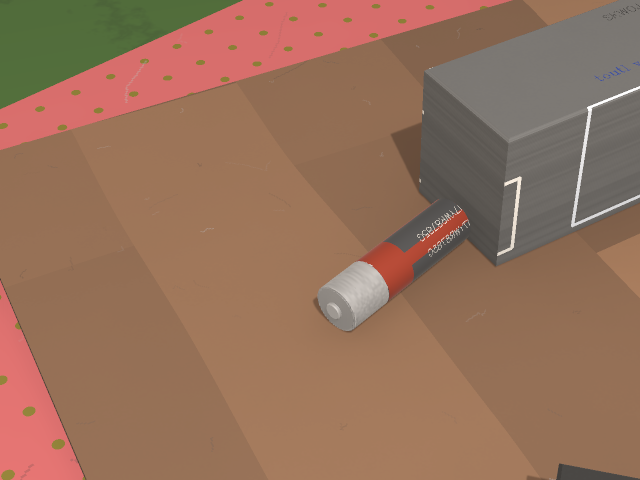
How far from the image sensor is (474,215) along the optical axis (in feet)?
1.14

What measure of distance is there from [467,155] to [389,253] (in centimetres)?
3.6

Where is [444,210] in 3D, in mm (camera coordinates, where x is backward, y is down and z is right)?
(-346, -8, 36)

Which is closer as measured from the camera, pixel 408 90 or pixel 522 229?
pixel 522 229

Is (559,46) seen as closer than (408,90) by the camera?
Yes

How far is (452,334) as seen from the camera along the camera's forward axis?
0.33m

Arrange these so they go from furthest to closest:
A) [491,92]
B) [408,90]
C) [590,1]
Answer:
[590,1] > [408,90] > [491,92]

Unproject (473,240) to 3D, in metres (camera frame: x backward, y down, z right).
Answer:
(-0.354, 0.000, 0.045)

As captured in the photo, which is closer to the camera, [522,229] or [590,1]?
[522,229]

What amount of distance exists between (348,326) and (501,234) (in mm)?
52

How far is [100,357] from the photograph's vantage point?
12.82 inches

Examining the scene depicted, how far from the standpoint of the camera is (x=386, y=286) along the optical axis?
32.9 cm

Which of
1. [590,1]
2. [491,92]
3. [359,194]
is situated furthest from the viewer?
[590,1]

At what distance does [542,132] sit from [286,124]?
0.11 metres

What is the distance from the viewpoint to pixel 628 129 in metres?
0.34

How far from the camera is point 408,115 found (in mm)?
404

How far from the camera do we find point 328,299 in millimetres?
327

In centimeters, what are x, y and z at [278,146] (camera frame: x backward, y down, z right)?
(-39.3, -3.0, -1.4)

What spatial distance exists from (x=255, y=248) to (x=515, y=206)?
0.08 metres

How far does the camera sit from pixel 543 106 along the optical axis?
0.33 metres

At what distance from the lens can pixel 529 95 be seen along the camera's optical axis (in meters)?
0.33

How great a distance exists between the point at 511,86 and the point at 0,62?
1.29 metres

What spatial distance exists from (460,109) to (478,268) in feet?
0.15
